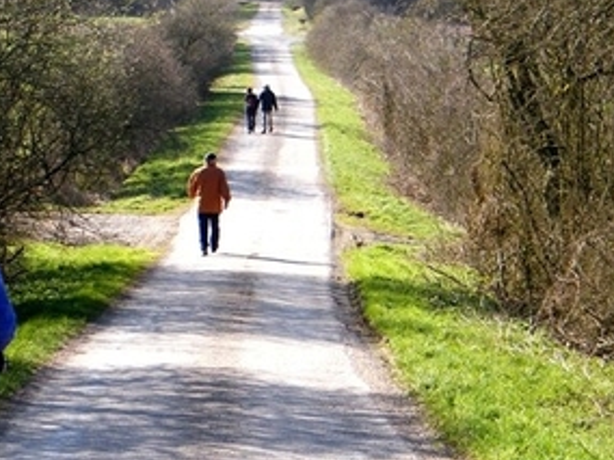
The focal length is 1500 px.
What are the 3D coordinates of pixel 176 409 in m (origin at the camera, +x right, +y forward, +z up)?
(-1.04, 11.85, -1.42)

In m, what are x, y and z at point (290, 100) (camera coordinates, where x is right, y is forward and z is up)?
(-0.71, 65.23, 5.62)

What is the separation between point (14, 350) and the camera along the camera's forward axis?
46.9ft

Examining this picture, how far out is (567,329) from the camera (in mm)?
17626

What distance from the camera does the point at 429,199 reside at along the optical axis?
35790 mm

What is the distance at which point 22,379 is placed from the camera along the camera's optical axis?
1296cm

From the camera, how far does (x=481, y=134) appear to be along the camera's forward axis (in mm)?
22263

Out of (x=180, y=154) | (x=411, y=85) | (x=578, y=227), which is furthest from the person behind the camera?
(x=180, y=154)

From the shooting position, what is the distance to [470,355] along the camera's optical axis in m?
14.9

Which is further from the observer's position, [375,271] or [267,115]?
[267,115]

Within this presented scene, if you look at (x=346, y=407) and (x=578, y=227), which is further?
(x=578, y=227)

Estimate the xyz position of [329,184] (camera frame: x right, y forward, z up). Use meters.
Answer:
(0.57, 37.99, 1.15)

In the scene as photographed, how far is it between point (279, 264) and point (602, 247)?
28.1 feet

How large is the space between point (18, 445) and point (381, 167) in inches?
1307

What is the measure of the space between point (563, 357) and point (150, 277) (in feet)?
27.7

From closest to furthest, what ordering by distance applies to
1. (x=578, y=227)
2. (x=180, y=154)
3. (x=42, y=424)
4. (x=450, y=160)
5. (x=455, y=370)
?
(x=42, y=424), (x=455, y=370), (x=578, y=227), (x=450, y=160), (x=180, y=154)

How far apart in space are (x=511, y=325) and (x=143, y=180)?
22139 millimetres

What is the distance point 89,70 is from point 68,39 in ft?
9.08

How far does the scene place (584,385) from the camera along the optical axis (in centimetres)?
1350

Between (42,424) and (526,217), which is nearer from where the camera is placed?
(42,424)

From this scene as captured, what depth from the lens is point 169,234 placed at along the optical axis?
2860 centimetres

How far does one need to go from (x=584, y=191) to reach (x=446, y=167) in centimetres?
1241

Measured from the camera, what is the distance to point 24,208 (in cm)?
2018
